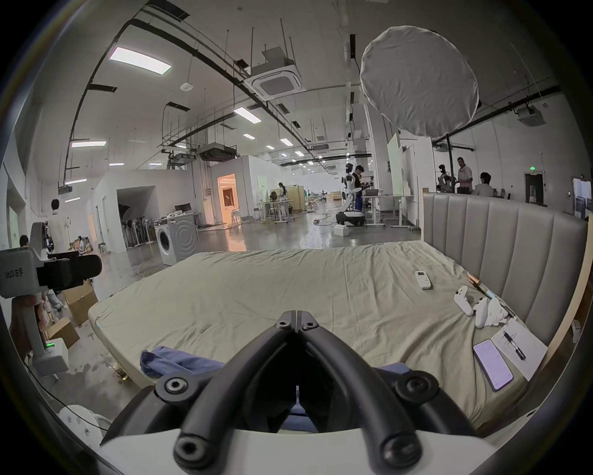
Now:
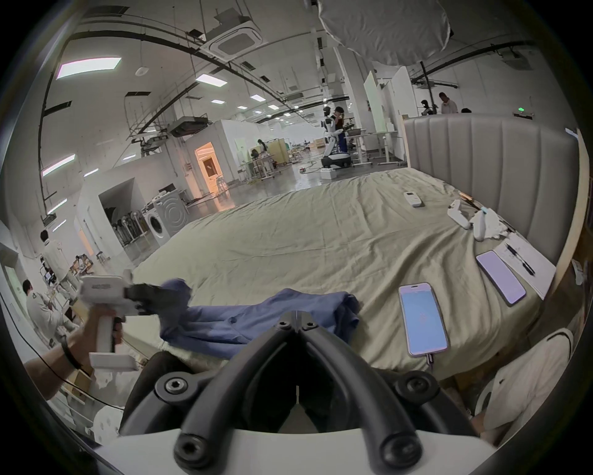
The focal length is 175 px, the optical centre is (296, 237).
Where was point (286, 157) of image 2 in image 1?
[303, 204]
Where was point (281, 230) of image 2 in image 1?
[292, 293]
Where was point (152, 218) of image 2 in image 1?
[162, 233]
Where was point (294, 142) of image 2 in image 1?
[312, 190]
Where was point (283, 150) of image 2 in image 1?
[300, 197]
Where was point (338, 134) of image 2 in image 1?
[356, 192]
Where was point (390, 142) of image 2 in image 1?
[405, 205]
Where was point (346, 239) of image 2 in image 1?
[355, 317]
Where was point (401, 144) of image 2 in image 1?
[415, 209]
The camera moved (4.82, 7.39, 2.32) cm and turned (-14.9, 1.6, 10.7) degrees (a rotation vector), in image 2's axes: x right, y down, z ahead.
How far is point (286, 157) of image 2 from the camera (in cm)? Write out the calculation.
In image 1: (303, 204)
Lens distortion: too large to triangulate
Estimated depth ≈ 667.2 cm
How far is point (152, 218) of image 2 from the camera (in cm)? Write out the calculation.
In image 1: (162, 233)
Lens distortion: too large to triangulate
Estimated depth ≈ 229.1 cm
